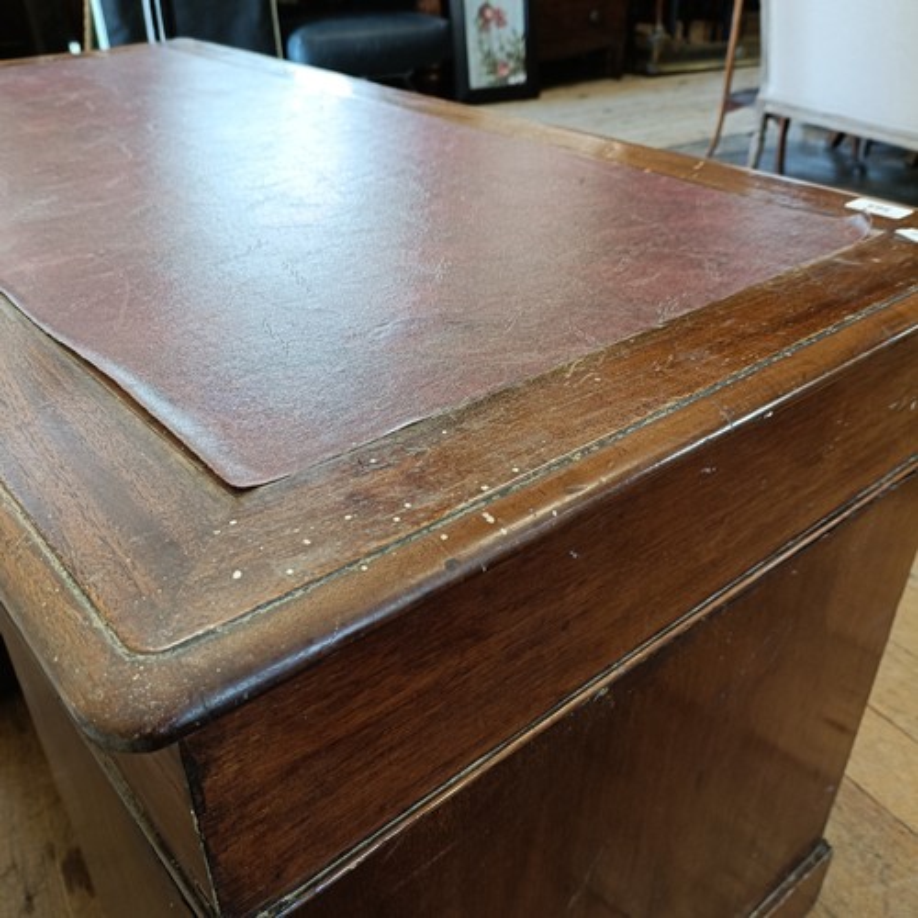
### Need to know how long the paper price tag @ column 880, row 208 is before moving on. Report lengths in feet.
Approximately 0.2 ft.

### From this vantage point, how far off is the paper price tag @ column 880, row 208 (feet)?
Approximately 4.6 ft.

